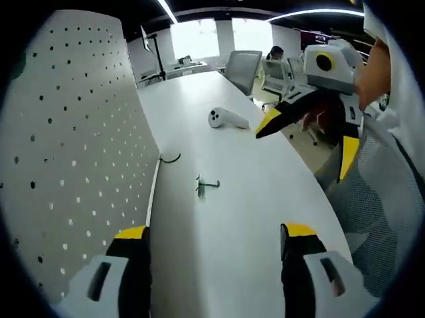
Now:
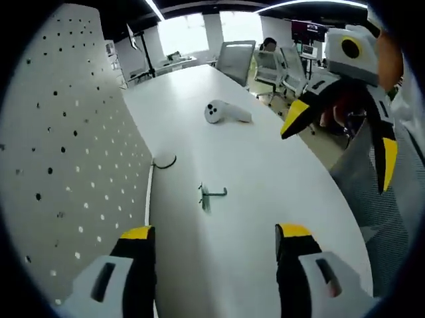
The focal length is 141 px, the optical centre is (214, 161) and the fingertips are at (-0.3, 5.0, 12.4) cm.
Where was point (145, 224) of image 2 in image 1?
[146, 217]
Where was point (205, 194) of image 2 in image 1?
[201, 184]
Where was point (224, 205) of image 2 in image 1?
[216, 195]
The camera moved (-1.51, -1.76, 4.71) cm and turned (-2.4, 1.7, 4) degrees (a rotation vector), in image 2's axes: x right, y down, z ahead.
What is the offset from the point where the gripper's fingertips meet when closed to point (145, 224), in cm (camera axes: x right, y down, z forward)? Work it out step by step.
Match in image 1: (146, 217)
Lens distortion: too large to triangulate
Depth ~ 19.5 cm
Right of the camera ~ -11.4 cm
Down from the camera ~ 10.3 cm
From the fingertips = (right, down, depth) - fingertips = (-11.4, 10.3, 19.5) - (-0.3, 5.0, 12.4) = (-11.1, 5.3, 7.1) cm
Between the fingers? no
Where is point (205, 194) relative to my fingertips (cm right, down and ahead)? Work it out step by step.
Match in image 1: (201, 184)
Lens distortion: small
Without the rotation = (201, 184) rotated by (2.4, -1.7, -4) degrees = (198, 179)
Shift in y = 179 - 194 = -15 px
Pixels from centre = 179 - 161 = 18 px
Depth = (focal length * move down - pixels from centre * move ahead) / shift = (141 * (-1.76) - 18 * 4.71) / (-15) = (-248.16 - 84.78) / (-15) = -332.94 / (-15) = 22.2 cm
Right of the camera = (x - centre x) * depth / focal length = (205 - 214) * 22.2 / 141 = -1.4 cm
Down from the camera = (y - centre y) * depth / focal length = (194 - 161) * 22.2 / 141 = 5.2 cm
From the fingertips = (right, down, depth) - fingertips = (-1.4, 5.2, 22.2) - (-0.3, 5.0, 12.4) = (-1.1, 0.2, 9.8) cm
Between the fingers? no
